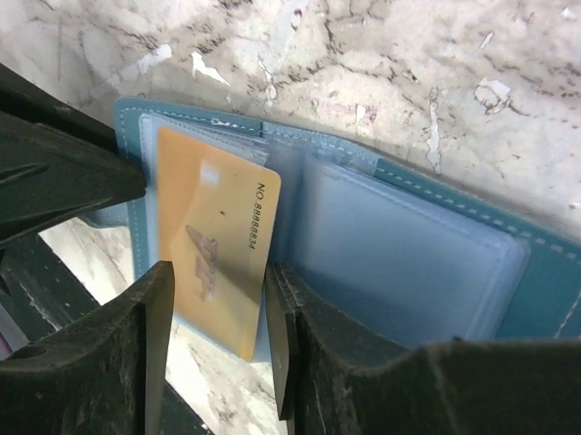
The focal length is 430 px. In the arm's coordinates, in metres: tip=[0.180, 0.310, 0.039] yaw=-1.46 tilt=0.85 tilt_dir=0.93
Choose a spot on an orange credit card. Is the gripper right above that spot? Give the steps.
Orange credit card: pixel (213, 225)
Going straight down, the gripper lands at: (235, 261)
Gap right in the image ≈ -0.009 m
Gap up in the image ≈ 0.013 m
Image right, in the arm's axes = (cos(yaw), sin(yaw)) = (cos(-1.46), sin(-1.46)) = (0.111, -0.994)
Image up, in the arm's axes = (-sin(yaw), cos(yaw)) = (0.994, 0.111)
Move = gap right × image right + gap up × image up = -0.009 × (0.111, -0.994) + 0.013 × (0.994, 0.111) = (0.012, 0.010) m
Target = tip + move = (0.180, 0.310) + (0.012, 0.010) = (0.192, 0.320) m
Distance to move = √(0.012² + 0.010²) = 0.016 m
Lined up (within 0.02 m)? 0.016 < 0.02, so yes
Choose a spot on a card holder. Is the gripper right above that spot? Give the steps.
Card holder: pixel (409, 263)
Going straight down, the gripper lands at: (235, 261)
Gap right in the image ≈ 0.058 m
Gap up in the image ≈ 0.014 m
Image right, in the arm's axes = (cos(yaw), sin(yaw)) = (cos(-1.46), sin(-1.46)) = (0.111, -0.994)
Image up, in the arm's axes = (-sin(yaw), cos(yaw)) = (0.994, 0.111)
Move = gap right × image right + gap up × image up = 0.058 × (0.111, -0.994) + 0.014 × (0.994, 0.111) = (0.020, -0.056) m
Target = tip + move = (0.180, 0.310) + (0.020, -0.056) = (0.200, 0.254) m
Distance to move = √(0.020² + (-0.056)²) = 0.059 m
Lined up (within 0.02 m)? 0.059 ≥ 0.02, so no
